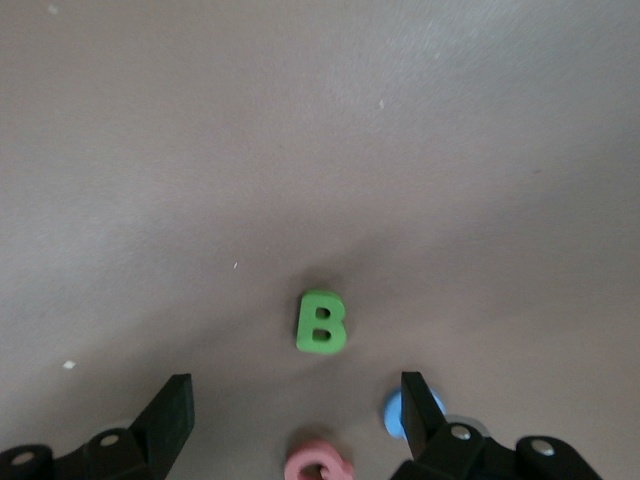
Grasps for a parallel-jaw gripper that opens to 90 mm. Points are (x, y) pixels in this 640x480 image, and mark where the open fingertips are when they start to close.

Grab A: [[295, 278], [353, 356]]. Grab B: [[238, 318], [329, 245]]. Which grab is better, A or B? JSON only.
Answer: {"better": "A", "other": "misses"}

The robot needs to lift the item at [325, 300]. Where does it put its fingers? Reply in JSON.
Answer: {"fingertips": [[278, 316], [365, 323]]}

